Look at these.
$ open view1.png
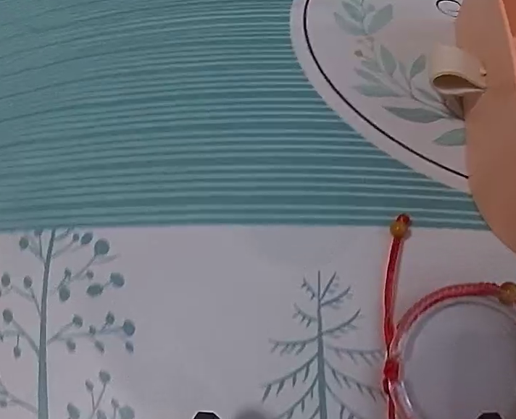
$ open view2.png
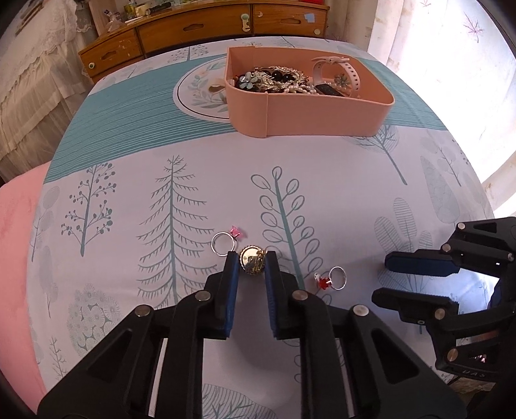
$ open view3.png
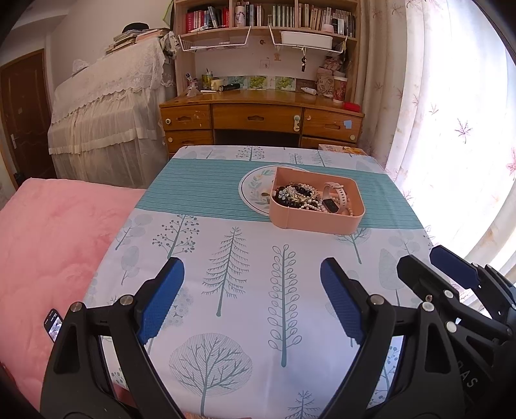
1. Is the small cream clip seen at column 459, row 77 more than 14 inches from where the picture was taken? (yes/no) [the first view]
No.
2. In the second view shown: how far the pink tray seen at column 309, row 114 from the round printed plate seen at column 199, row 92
5.9 inches.
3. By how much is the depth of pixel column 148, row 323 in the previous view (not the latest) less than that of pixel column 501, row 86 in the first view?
2.8 inches.
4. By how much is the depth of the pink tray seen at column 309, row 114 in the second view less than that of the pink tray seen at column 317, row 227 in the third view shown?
6.8 inches.
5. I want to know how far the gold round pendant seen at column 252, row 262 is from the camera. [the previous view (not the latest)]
4.9 inches.
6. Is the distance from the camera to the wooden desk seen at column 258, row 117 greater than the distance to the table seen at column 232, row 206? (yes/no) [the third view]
Yes.
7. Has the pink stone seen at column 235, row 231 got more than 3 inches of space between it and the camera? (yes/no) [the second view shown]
Yes.
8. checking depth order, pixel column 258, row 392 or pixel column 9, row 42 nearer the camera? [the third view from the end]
Pixel column 258, row 392.
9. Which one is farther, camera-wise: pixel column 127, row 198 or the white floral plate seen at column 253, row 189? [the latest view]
Pixel column 127, row 198.
